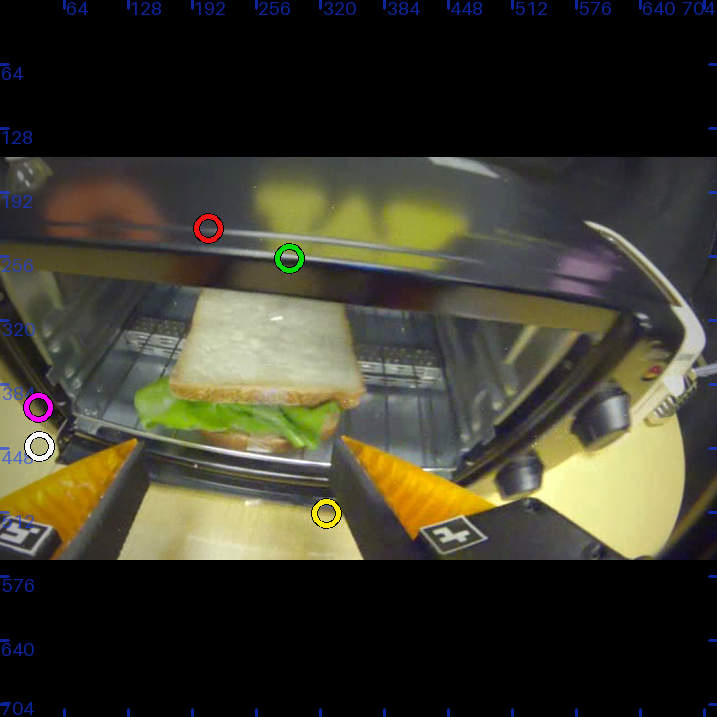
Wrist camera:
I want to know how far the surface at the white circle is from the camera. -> 19.1 cm
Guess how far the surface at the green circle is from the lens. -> 9.6 cm
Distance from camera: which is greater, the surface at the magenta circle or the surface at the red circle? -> the surface at the magenta circle
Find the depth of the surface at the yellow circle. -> 22.9 cm
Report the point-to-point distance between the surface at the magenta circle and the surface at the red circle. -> 16.1 cm
